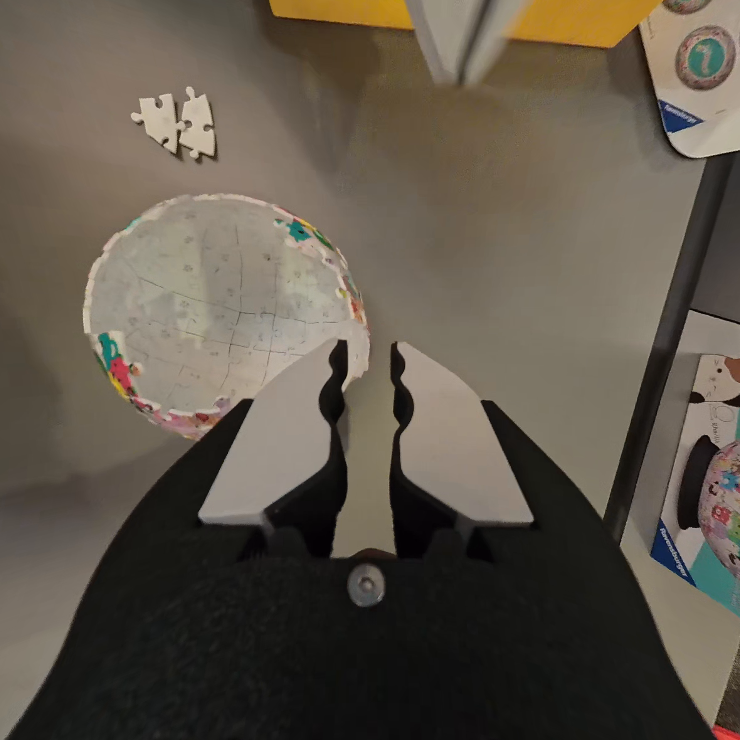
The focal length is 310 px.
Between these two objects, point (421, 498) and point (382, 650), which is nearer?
point (382, 650)

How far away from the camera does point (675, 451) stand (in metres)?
0.282

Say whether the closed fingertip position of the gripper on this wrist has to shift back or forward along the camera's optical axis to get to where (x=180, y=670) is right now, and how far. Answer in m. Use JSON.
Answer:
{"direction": "back", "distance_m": 0.102}

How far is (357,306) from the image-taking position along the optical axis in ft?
0.476

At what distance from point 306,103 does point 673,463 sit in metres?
0.433

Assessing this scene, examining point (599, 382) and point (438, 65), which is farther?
point (599, 382)

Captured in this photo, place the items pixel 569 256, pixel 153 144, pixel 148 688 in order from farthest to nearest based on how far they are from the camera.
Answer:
1. pixel 569 256
2. pixel 153 144
3. pixel 148 688

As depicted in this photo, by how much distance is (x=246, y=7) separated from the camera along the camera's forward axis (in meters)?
0.222

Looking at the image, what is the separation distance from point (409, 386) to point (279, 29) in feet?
0.959

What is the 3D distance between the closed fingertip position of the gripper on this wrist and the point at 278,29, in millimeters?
259

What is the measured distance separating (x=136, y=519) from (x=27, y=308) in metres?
0.267

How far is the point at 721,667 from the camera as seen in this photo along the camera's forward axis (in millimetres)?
303

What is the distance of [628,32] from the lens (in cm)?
23.2

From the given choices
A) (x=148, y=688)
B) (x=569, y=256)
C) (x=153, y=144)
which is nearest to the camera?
(x=148, y=688)

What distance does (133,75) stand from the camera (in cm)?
21.8

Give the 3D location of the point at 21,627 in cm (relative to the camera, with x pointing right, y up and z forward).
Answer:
(-26.6, -19.7, 23.7)

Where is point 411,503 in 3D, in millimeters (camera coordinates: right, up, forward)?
(9, -30, 70)

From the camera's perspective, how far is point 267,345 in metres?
0.136

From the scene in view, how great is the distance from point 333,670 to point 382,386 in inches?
8.43

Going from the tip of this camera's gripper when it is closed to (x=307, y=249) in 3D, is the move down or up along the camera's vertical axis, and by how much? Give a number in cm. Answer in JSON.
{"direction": "up", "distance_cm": 4.2}

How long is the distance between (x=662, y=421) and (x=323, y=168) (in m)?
0.361

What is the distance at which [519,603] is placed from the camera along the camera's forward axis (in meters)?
0.047

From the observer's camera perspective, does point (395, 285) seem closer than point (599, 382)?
Yes

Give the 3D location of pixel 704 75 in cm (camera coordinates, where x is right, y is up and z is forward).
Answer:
(26.7, 23.5, 24.8)

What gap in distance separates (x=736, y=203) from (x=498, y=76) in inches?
9.23

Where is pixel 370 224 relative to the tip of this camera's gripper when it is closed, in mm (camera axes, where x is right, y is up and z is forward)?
(1, 103, 99)

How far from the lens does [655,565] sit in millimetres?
289
